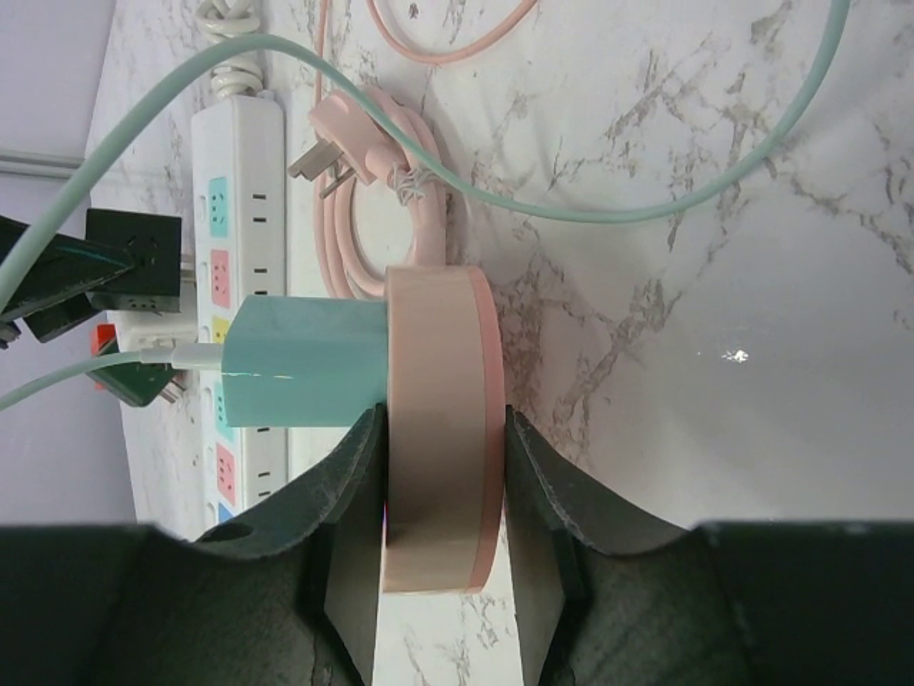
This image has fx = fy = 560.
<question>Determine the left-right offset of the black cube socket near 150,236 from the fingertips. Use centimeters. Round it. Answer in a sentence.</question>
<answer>The left/right displacement of the black cube socket near 150,236 relative to the tool tip is 21 cm left.</answer>
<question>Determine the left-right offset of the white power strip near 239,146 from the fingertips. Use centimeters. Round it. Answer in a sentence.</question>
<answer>The left/right displacement of the white power strip near 239,146 relative to the tool tip is 12 cm left.</answer>
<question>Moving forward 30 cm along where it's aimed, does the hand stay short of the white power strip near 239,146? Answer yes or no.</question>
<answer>No</answer>
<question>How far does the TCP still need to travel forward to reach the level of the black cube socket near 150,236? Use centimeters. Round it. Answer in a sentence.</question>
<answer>The black cube socket near 150,236 lies ahead of the gripper tips, along the gripper axis, by 24 cm.</answer>
